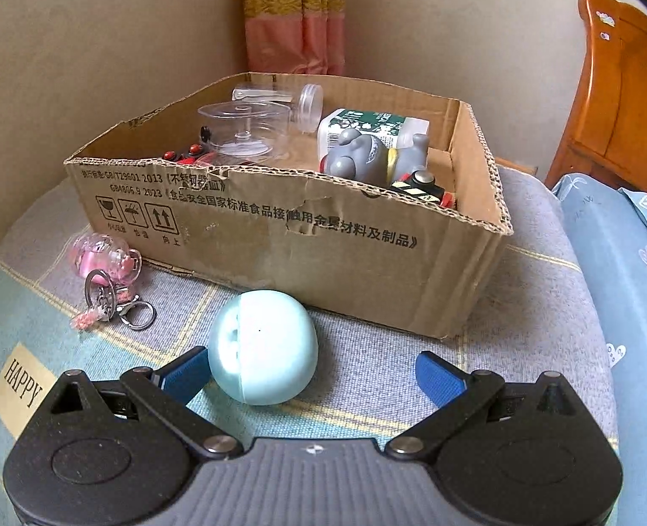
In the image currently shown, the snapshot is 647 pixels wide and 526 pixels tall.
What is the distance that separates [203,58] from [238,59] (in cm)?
14.8

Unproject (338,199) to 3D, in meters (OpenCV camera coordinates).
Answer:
(0.006, -0.023, 0.116)

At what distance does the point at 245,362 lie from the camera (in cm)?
12.4

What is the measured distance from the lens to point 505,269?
0.205m

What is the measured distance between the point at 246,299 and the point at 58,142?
0.411 metres

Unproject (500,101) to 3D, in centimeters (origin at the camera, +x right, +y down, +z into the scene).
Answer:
(55.9, -51.3, 78.9)

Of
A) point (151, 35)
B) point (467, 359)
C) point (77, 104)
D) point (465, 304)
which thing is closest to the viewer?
point (465, 304)

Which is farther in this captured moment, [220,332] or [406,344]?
[406,344]

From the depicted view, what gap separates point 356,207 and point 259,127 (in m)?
0.175

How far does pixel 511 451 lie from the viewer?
0.152 feet

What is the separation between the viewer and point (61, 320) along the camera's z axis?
0.508ft

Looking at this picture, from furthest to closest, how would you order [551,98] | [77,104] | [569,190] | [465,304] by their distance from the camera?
1. [551,98]
2. [569,190]
3. [77,104]
4. [465,304]

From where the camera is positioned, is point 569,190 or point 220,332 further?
point 569,190

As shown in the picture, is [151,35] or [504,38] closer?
[151,35]

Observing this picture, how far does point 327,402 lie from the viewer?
5.38 inches

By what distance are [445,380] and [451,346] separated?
0.062m

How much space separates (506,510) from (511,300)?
18.2cm

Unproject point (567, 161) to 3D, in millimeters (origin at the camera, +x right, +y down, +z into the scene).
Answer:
(698, -300, 670)

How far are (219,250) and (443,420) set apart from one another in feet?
0.431

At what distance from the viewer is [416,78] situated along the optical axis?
839 mm

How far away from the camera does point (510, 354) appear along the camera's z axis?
0.155m

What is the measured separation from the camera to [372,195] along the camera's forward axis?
11.1 centimetres

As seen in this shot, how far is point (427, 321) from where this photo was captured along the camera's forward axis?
14.6 centimetres
